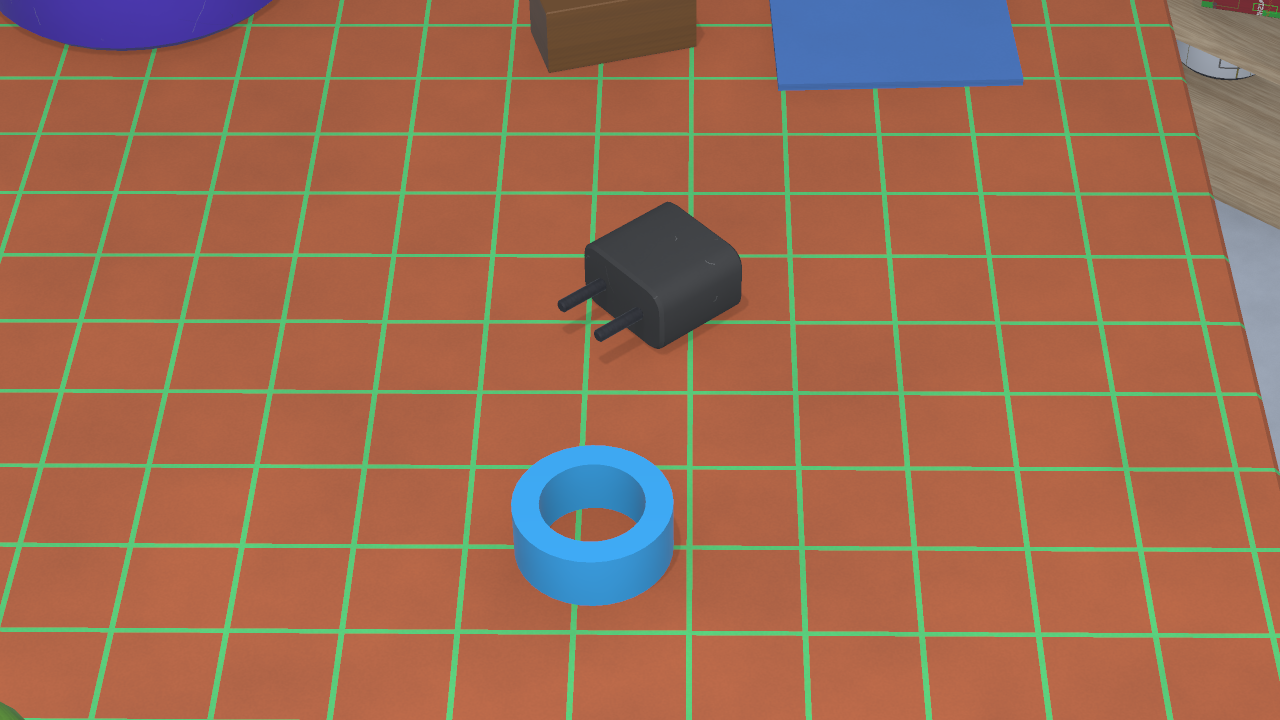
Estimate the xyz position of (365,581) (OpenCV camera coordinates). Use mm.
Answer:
(-82, 66, 748)

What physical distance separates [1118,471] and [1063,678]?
0.287 feet

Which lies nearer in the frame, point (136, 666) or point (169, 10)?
point (136, 666)

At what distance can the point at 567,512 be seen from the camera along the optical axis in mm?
767

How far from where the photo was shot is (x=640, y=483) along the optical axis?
2.459ft

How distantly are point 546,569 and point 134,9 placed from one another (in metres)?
0.319

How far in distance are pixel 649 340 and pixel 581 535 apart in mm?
87

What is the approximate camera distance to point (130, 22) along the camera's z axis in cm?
93.5

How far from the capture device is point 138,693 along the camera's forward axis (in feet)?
2.352

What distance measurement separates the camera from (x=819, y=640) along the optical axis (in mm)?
728

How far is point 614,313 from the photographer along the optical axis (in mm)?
830

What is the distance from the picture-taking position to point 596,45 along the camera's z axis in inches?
36.67

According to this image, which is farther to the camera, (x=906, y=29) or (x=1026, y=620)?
(x=906, y=29)

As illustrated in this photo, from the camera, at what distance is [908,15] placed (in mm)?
953

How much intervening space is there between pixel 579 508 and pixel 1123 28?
1.059ft

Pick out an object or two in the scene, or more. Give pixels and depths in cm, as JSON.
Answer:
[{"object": "plug", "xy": [659, 276], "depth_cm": 80.9}]

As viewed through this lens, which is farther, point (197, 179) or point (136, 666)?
point (197, 179)

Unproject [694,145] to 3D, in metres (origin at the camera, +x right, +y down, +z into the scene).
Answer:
(0.020, -0.078, 0.901)
